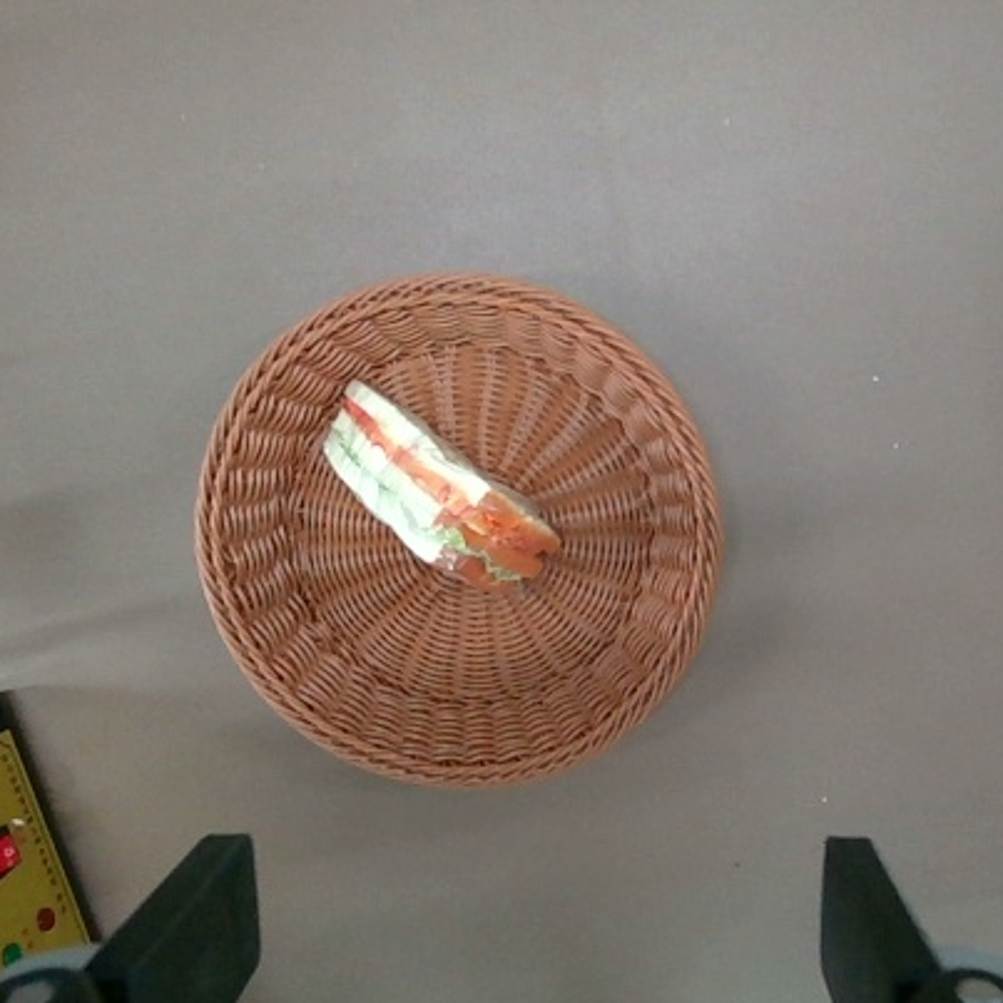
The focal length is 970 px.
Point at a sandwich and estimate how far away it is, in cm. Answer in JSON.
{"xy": [441, 486], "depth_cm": 47.3}
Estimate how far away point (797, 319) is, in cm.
57.4
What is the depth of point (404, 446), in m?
0.503
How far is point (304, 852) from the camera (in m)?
0.637
